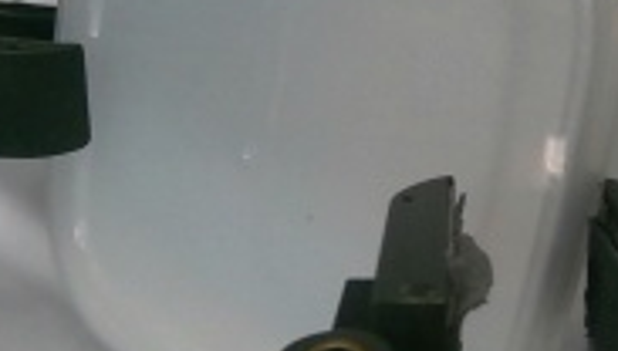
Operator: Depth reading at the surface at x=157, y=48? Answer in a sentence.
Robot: It's 158 mm away.
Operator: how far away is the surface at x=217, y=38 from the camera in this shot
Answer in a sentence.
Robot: The depth is 147 mm.
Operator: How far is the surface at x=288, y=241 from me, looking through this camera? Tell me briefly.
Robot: Roughly 138 mm from the viewpoint.
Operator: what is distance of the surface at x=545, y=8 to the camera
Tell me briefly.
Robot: Estimated at 92 mm.
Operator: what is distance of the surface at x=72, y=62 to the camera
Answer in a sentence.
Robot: That's 160 mm.
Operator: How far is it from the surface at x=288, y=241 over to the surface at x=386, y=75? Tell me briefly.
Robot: Straight line: 39 mm.
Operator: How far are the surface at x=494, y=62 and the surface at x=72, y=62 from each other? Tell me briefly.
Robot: Approximately 95 mm.
